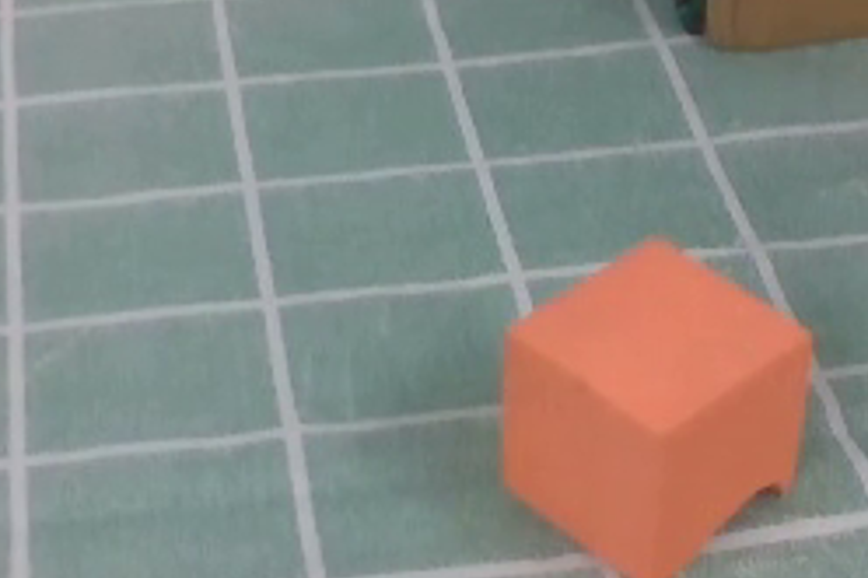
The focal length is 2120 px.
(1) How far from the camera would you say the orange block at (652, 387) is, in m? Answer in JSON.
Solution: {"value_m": 0.330}
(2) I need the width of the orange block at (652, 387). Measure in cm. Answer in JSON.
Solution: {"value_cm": 5.0}
